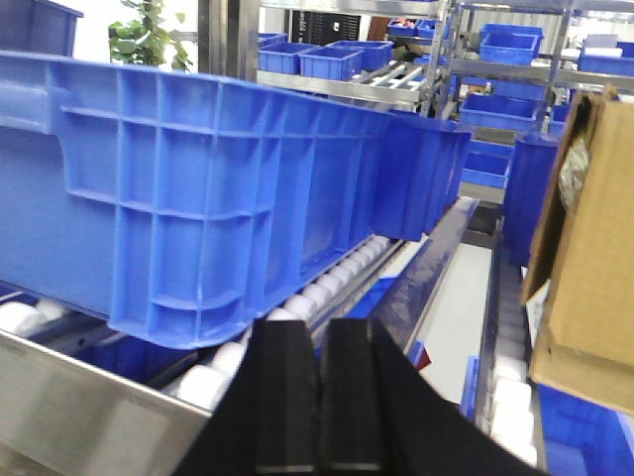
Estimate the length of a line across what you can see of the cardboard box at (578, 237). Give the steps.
Physical size ≈ 20.2 cm
Edge pixels: (578, 95), (578, 396)
Size in pixels = 396 - 95 = 301 px
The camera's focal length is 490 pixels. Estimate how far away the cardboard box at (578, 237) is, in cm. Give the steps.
Distance = focal length · physical size / size in pixels = 490 · 20.2 / 301 = 32.9 cm
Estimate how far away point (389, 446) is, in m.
0.075
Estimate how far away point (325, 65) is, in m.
2.713
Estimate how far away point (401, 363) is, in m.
0.093
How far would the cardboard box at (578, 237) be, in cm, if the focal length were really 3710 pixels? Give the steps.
Distance = focal length · physical size / size in pixels = 3710 · 20.2 / 301 = 249.0 cm
